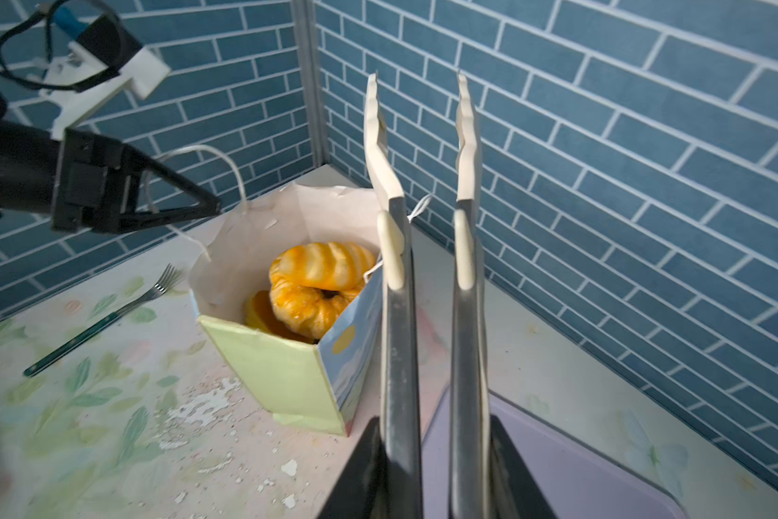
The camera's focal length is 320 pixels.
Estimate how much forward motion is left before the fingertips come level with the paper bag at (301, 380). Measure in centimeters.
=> About 17.3 cm along the axis.
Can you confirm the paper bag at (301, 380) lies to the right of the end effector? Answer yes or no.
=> no
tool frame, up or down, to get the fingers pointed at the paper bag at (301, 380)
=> Move the gripper down.
